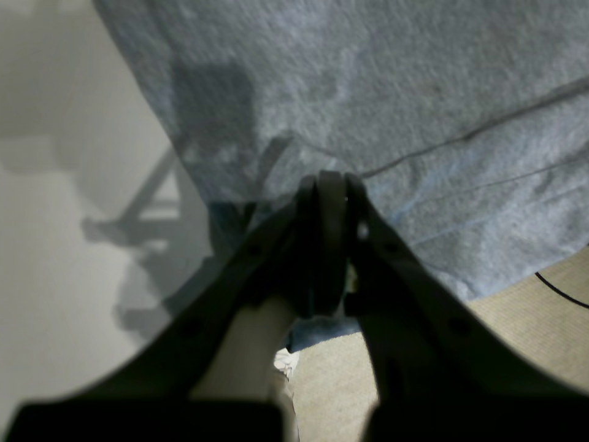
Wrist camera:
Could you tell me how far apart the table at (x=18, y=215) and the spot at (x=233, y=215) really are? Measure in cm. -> I get 12.8 cm.
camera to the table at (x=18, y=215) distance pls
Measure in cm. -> Its depth is about 21.2 cm.
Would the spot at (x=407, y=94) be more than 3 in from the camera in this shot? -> yes
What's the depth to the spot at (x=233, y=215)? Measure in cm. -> About 20.3 cm.
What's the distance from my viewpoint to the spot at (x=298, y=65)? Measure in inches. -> Around 7.3 in.
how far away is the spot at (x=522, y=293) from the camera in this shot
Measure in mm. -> The spot at (x=522, y=293) sits about 1084 mm away.
